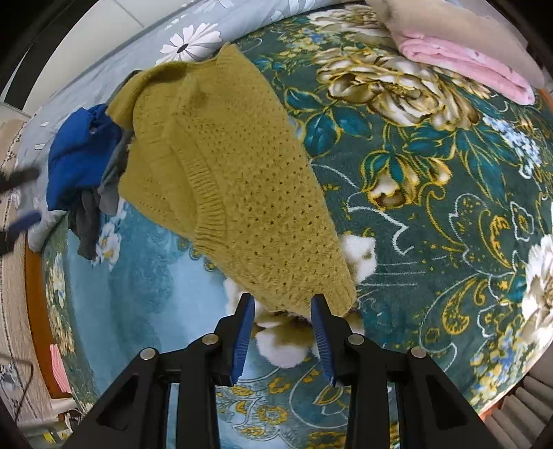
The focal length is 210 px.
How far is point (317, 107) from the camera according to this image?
0.649 ft

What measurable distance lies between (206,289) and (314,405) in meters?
0.165

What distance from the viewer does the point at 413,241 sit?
0.152m

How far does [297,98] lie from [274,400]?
13.01 inches

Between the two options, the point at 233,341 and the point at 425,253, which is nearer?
the point at 233,341

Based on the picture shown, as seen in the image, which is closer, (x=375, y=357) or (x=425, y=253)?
(x=375, y=357)

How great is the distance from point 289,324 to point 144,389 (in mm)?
146

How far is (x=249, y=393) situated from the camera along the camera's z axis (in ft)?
0.584

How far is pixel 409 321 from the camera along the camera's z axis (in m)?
0.144

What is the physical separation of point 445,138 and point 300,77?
189 mm

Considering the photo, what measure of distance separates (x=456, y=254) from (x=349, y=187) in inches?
4.59

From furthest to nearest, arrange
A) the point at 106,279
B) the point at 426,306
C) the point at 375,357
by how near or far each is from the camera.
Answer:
the point at 106,279
the point at 426,306
the point at 375,357

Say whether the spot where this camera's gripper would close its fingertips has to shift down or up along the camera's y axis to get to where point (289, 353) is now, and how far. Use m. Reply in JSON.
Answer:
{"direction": "down", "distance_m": 0.066}

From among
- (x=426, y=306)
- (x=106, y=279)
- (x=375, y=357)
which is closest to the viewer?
(x=375, y=357)

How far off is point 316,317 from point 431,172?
170 mm

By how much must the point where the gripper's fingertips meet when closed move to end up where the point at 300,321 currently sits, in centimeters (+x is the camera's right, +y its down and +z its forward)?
(1.7, 3.3, 4.7)

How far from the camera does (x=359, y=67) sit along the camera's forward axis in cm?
19.0

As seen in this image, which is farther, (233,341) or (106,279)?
(106,279)

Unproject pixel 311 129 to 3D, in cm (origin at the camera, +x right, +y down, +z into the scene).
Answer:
(3.2, -11.6, 19.6)

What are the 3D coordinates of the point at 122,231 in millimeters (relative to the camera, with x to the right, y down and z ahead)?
(-272, -18, 292)

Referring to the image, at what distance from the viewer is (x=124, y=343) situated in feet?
0.847

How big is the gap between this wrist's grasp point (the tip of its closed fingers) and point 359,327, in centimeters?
7.8

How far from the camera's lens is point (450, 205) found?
14.5cm

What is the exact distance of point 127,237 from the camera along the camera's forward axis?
285mm

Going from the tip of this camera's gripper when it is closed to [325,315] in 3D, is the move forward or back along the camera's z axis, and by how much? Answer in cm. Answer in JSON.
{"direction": "back", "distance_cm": 3.7}

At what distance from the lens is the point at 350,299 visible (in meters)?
0.146

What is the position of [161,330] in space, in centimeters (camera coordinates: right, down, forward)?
(-15.8, 11.7, 23.3)
